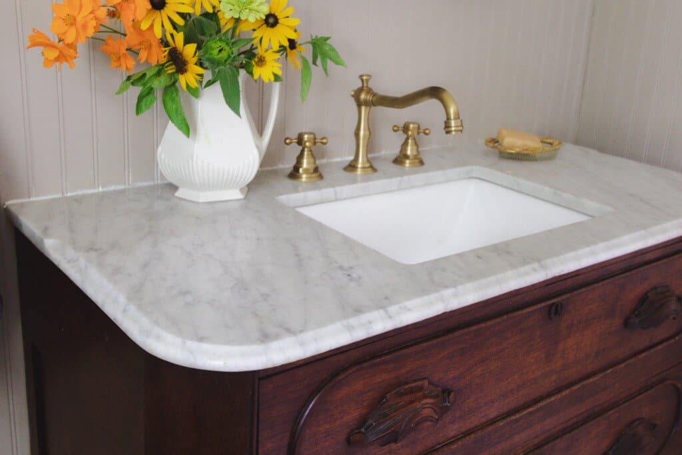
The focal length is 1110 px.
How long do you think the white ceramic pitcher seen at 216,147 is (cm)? Estimated 21.8 cm.
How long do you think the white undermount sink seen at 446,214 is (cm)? Estimated 54.2 cm.
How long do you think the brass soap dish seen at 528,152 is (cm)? Estimated 13.4 cm.
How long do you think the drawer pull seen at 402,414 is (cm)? Estimated 14.6 cm.
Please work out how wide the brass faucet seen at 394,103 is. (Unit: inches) The brass faucet seen at 394,103: about 6.7 in.
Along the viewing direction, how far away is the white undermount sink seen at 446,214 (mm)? That's 1979 mm.
